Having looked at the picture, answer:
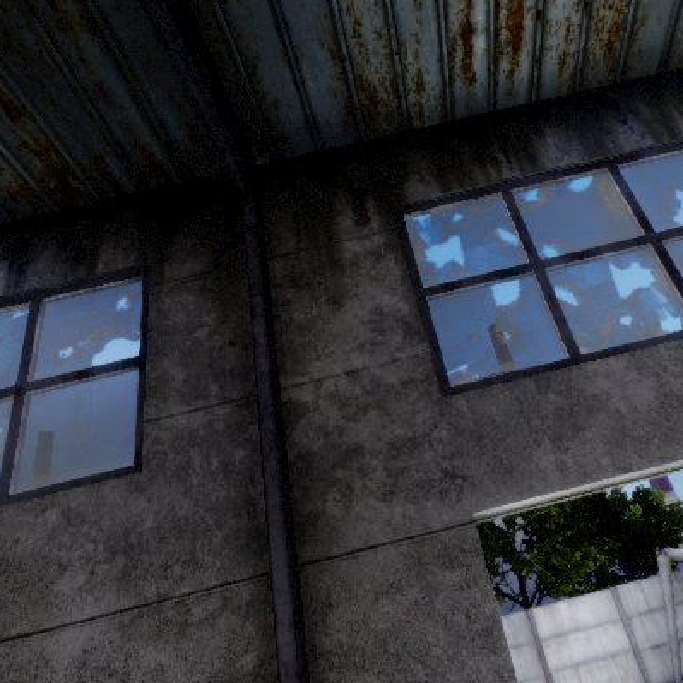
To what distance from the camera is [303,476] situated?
4.25 meters

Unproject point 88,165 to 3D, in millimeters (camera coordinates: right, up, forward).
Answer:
(-2483, 1785, 5824)

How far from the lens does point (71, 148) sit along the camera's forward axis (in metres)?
5.66

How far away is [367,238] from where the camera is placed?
17.1 feet

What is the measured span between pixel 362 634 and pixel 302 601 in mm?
459

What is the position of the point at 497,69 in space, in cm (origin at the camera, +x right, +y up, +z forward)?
(161, 279, 531)

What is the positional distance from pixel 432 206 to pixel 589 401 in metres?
2.44

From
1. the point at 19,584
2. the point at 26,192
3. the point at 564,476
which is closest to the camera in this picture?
the point at 564,476

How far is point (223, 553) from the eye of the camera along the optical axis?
412cm

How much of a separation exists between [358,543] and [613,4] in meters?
5.39

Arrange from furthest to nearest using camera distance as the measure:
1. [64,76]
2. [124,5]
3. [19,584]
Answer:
[64,76] → [124,5] → [19,584]

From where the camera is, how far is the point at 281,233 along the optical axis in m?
5.45

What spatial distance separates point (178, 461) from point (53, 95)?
11.4 ft

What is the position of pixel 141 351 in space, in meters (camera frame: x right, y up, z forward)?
(-1.74, -0.08, 5.20)

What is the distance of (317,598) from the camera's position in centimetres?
383

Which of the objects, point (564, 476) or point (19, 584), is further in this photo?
point (19, 584)

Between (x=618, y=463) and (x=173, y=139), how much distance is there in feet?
16.5

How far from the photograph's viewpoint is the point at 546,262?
15.5 ft

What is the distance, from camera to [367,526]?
13.0 ft

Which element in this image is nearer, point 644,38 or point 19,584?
point 19,584

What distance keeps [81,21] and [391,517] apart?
4.68 metres

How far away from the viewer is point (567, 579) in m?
21.0
